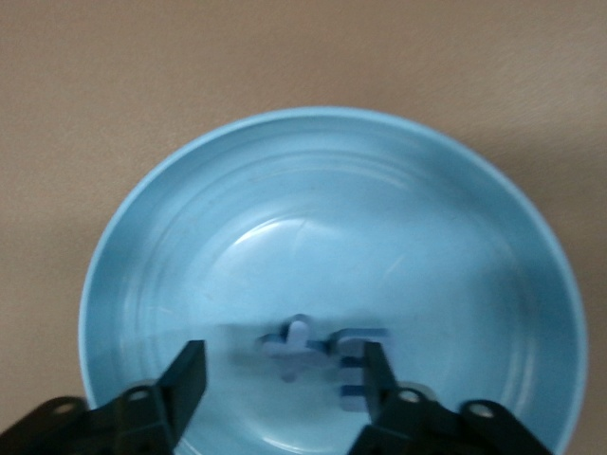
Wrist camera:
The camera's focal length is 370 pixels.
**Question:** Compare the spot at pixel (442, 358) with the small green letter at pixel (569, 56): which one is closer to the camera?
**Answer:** No small green letter in view.

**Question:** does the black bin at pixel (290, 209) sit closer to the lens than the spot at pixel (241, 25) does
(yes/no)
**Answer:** Can't see any black bin.

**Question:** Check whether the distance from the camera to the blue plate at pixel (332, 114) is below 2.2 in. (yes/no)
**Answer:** No.

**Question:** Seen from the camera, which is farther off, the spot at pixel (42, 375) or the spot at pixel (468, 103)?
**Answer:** The spot at pixel (42, 375).

